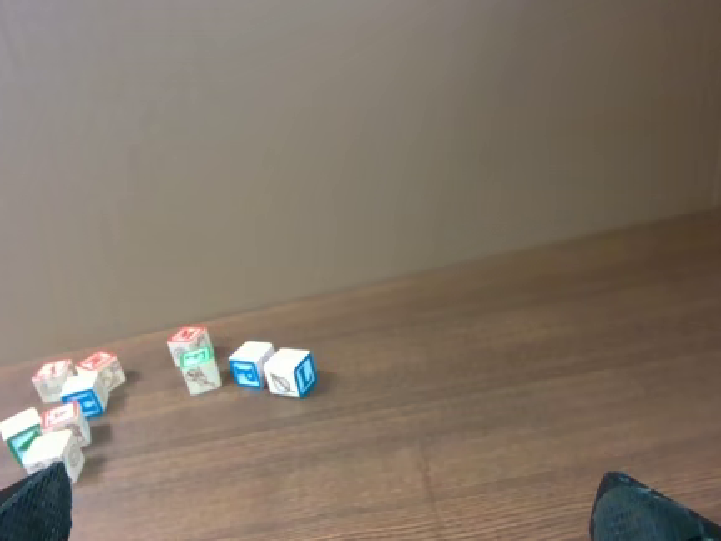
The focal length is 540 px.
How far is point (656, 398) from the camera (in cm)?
37.1
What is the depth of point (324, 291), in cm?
64.1
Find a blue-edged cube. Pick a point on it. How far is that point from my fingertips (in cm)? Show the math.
Where the fingertips would meet: pixel (331, 497), depth ≈ 9.5 cm
Blue-edged cube: pixel (249, 358), depth ≈ 47.9 cm
Forward = object depth - fingertip depth = 47.9 - 9.5 = 38.4 cm
Right of the fingertips ≈ -7.3 cm
Down from the fingertips ≈ 1.7 cm
Distance = √(forward² + right² + down²) = √(38.4² + (-7.3)² + 1.7²) = 39.1 cm
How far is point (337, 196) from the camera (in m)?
0.594
